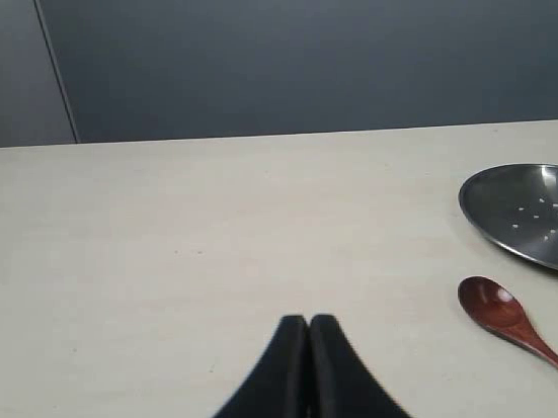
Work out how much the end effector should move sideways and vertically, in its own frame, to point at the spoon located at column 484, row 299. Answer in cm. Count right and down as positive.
13.7, 11.8
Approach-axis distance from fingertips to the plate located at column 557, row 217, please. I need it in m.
0.357
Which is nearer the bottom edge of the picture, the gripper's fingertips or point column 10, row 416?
point column 10, row 416
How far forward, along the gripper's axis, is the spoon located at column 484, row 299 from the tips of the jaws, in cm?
23.5
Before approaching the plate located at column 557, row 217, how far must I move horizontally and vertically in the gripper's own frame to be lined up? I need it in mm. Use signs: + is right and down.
246, 96
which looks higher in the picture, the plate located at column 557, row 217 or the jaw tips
the plate located at column 557, row 217
